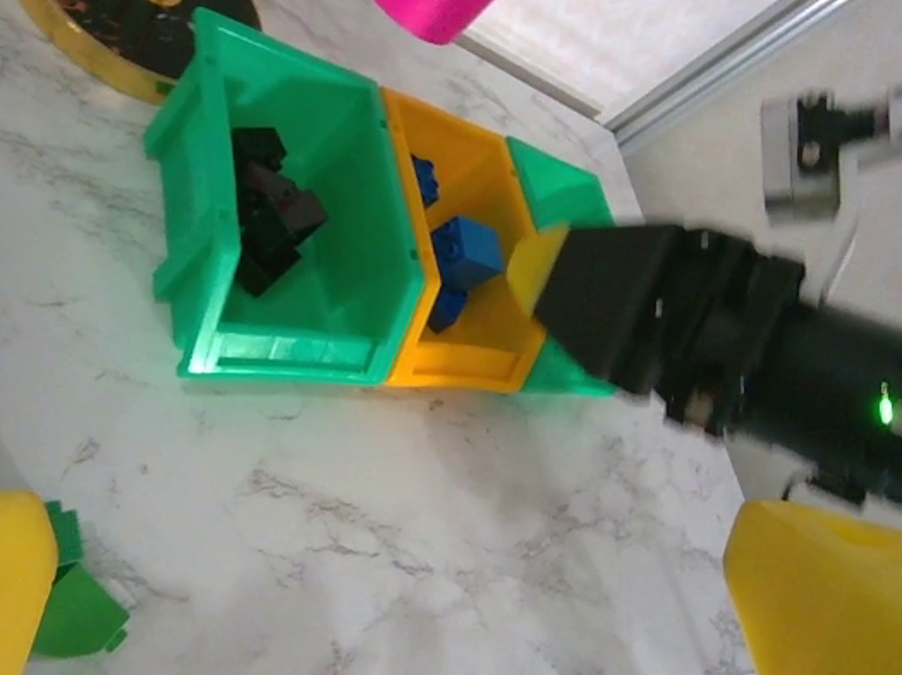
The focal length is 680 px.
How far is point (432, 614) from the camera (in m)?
0.37
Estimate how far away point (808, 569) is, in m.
0.08
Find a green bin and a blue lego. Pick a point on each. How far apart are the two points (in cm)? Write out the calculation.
Green bin: pixel (334, 160), depth ≈ 42.6 cm
Blue lego: pixel (466, 246), depth ≈ 42.0 cm
Gap in the image plane ≈ 9.9 cm
Depth gap = 42.6 - 42.0 = 0.6 cm
Distance = sqrt(gap in the image plane^2 + depth gap^2) = sqrt(9.9^2 + 0.6^2) = 9.9 cm
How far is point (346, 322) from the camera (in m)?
0.40
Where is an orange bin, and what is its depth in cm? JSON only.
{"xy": [490, 351], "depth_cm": 42.8}
